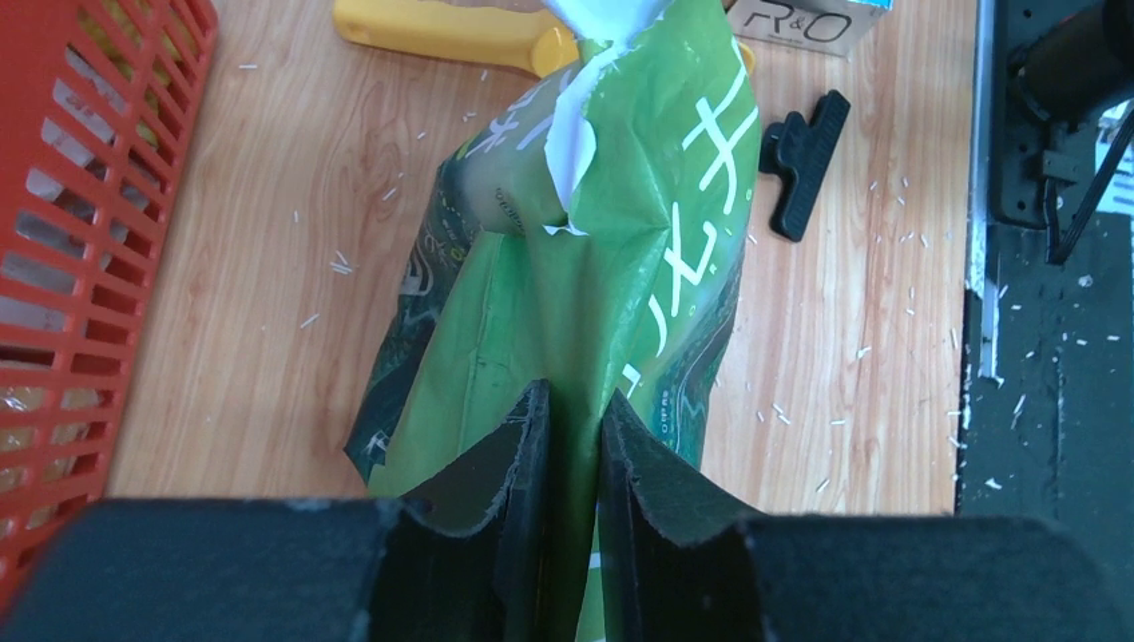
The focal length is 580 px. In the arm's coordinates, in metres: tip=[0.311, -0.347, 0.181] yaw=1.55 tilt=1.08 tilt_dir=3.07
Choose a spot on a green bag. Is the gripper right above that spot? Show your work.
Green bag: at (573, 281)
Going straight down, the gripper lands at: (571, 394)
Error right in the picture ~ -0.002 m
Error up in the picture ~ 0.025 m
Picture right, in the arm's axes = (cos(yaw), sin(yaw)) = (cos(1.55), sin(1.55)) = (0.021, 1.000)
Picture up, in the arm's axes = (-sin(yaw), cos(yaw)) = (-1.000, 0.021)
Move = error right * picture right + error up * picture up = -0.002 * (0.021, 1.000) + 0.025 * (-1.000, 0.021) = (-0.025, -0.001) m
Target = tip + move = (0.311, -0.347) + (-0.025, -0.001) = (0.286, -0.348) m
Distance to move = sqrt((-0.025)**2 + (-0.001)**2) = 0.025 m
Lined up (within 0.02 m)? 0.025 >= 0.02, so no
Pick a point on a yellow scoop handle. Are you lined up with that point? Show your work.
Yellow scoop handle: at (474, 34)
Going straight down, the gripper lands at: (571, 394)
Error right in the picture ~ -0.043 m
Error up in the picture ~ 0.201 m
Picture right, in the arm's axes = (cos(yaw), sin(yaw)) = (cos(1.55), sin(1.55)) = (0.021, 1.000)
Picture up, in the arm's axes = (-sin(yaw), cos(yaw)) = (-1.000, 0.021)
Move = error right * picture right + error up * picture up = -0.043 * (0.021, 1.000) + 0.201 * (-1.000, 0.021) = (-0.202, -0.039) m
Target = tip + move = (0.311, -0.347) + (-0.202, -0.039) = (0.109, -0.386) m
Distance to move = sqrt((-0.202)**2 + (-0.039)**2) = 0.206 m
Lined up (within 0.02 m)? 0.206 >= 0.02, so no
